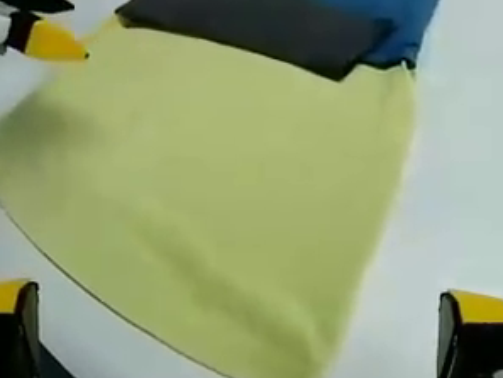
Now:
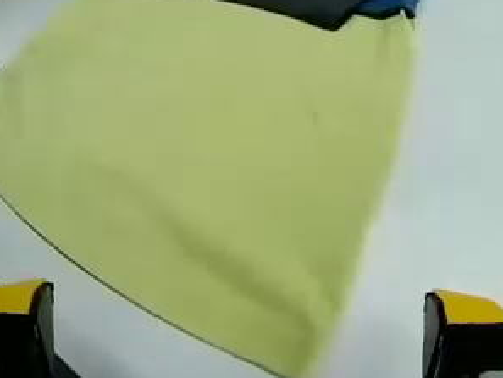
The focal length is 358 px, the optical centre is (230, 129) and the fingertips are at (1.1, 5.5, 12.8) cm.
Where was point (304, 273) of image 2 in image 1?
[303, 311]
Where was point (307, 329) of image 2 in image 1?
[305, 362]
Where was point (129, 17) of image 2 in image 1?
[142, 58]
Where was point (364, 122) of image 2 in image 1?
[364, 173]
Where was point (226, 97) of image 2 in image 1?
[235, 145]
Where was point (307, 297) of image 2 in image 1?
[306, 332]
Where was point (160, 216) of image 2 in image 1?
[168, 250]
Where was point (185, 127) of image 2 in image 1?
[196, 172]
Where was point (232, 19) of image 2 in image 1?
[241, 65]
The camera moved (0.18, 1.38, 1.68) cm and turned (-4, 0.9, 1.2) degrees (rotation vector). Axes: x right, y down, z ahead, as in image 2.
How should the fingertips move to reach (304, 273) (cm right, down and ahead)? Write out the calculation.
In image 1: (303, 311)
Lens distortion: too large to triangulate
Estimated depth ≈ 15.4 cm
Right of the camera ≈ 3.4 cm
Down from the camera ≈ 6.7 cm
From the fingertips = (right, down, depth) - fingertips = (3.4, 6.7, 15.4) - (1.1, 5.5, 12.8) = (2.3, 1.2, 2.6) cm
Between the fingers? no
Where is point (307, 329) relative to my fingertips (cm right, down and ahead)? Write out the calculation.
In image 1: (305, 362)
Lens distortion: too large to triangulate
Estimated depth ≈ 13.7 cm
Right of the camera ≈ 3.4 cm
Down from the camera ≈ 8.8 cm
From the fingertips = (right, down, depth) - fingertips = (3.4, 8.8, 13.7) - (1.1, 5.5, 12.8) = (2.3, 3.3, 0.9) cm
Between the fingers? no
